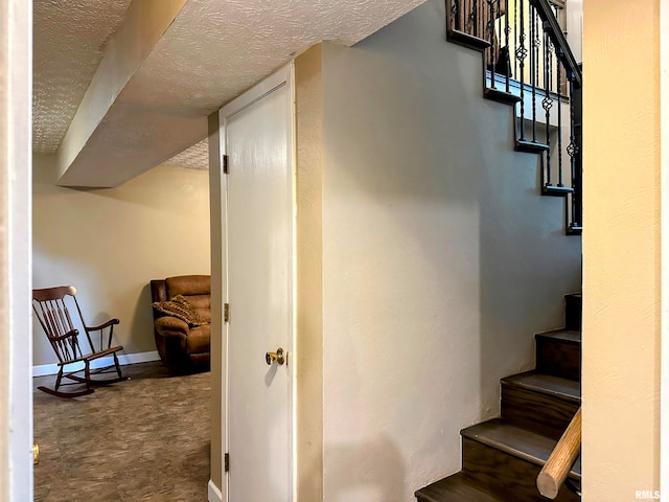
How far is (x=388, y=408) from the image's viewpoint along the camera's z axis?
176 centimetres

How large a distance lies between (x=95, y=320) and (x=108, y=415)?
6.40 feet

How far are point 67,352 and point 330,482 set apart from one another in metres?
4.16

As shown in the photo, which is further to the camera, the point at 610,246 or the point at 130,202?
the point at 130,202

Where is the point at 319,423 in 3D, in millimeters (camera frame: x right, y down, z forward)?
(-53, 600, 1599)

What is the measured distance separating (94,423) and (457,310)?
10.4 ft

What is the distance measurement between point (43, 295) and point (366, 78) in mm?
4440

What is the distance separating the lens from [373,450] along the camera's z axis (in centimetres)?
171

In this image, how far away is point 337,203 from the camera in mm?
1607

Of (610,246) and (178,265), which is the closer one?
(610,246)

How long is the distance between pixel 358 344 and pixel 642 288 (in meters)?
1.01

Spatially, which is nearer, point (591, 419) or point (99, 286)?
point (591, 419)

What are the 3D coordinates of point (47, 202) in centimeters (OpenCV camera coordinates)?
(-321, -54, 512)

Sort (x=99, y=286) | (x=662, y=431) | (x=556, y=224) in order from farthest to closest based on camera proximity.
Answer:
1. (x=99, y=286)
2. (x=556, y=224)
3. (x=662, y=431)

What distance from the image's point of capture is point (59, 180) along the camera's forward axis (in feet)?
15.9

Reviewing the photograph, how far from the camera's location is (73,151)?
11.9 ft

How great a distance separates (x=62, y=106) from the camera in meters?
3.20

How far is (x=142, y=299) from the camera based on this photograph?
573cm

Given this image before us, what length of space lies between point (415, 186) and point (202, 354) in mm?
3929

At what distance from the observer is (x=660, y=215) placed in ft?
2.58

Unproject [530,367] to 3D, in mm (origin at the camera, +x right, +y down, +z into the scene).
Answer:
(991, 589, 2316)

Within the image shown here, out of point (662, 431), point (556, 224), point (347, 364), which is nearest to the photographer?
point (662, 431)

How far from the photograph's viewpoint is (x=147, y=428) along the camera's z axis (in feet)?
11.6
